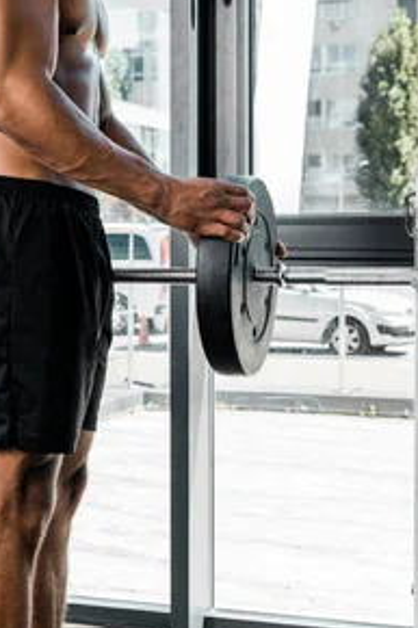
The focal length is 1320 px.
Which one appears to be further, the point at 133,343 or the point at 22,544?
the point at 133,343

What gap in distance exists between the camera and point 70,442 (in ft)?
6.04

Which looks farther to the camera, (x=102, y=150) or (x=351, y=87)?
(x=351, y=87)

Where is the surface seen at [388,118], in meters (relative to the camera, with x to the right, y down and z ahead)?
(0.37, -0.41, 2.72)

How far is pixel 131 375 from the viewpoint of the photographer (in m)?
3.00

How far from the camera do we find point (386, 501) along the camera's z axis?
2834 millimetres

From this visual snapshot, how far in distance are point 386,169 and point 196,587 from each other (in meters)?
0.98

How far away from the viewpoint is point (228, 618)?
288 cm

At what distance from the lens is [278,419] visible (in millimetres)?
2890

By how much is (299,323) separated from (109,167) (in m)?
1.16

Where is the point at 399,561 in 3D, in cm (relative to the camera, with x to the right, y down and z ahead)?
(41, 53, 282)

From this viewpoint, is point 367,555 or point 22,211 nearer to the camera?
point 22,211

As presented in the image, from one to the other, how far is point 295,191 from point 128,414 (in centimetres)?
65

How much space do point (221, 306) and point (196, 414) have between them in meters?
0.97

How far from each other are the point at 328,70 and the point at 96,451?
102 cm

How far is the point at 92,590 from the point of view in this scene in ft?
10.0

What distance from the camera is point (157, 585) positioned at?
302 cm

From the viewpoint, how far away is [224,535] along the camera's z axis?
296 centimetres

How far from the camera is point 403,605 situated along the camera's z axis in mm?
2814

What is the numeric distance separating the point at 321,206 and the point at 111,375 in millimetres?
649

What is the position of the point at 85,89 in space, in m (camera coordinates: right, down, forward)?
(-0.19, -0.34, 1.97)
